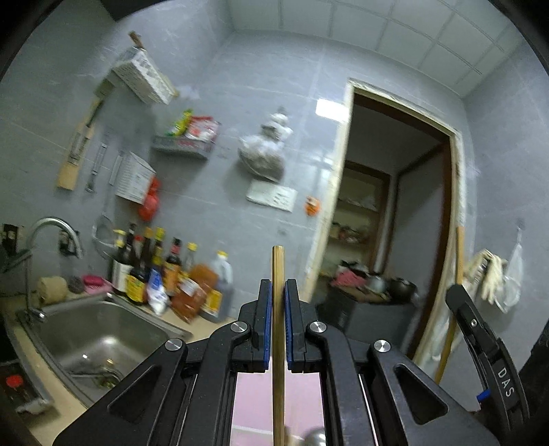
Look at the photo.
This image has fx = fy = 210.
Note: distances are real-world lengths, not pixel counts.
The segment joining pixel (184, 361) and pixel (362, 328) has a length of 1.29 metres.
The image puts pixel (184, 361) at a depth of 0.06 metres.
A string stretched from pixel (382, 242) to pixel (348, 160) would measure 0.92 metres.
